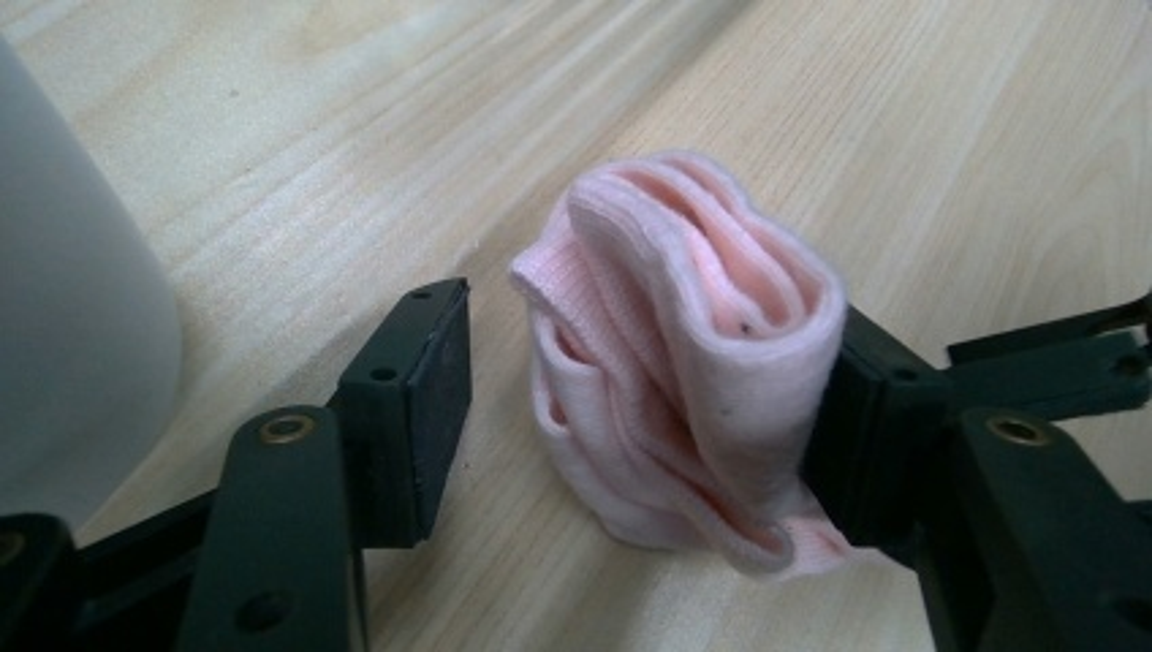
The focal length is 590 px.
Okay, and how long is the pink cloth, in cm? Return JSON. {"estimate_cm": 6.9}
